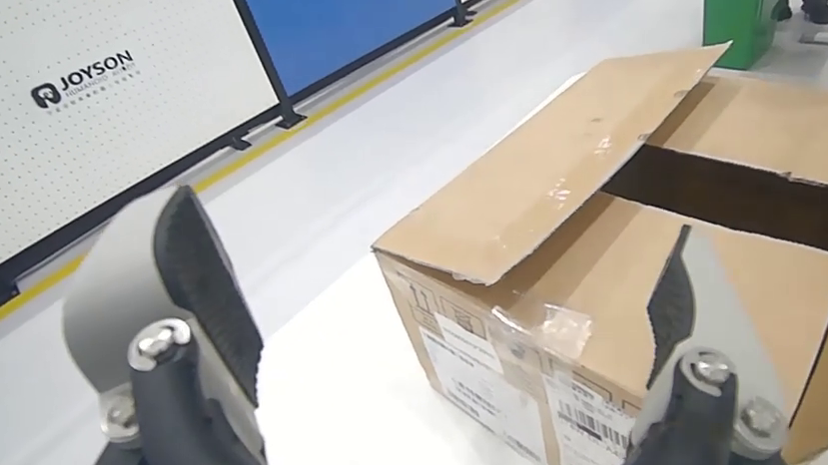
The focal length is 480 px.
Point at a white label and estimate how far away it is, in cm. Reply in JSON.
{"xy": [467, 380], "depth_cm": 33.0}
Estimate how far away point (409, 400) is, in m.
0.401
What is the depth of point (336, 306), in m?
0.507
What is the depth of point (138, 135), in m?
2.121
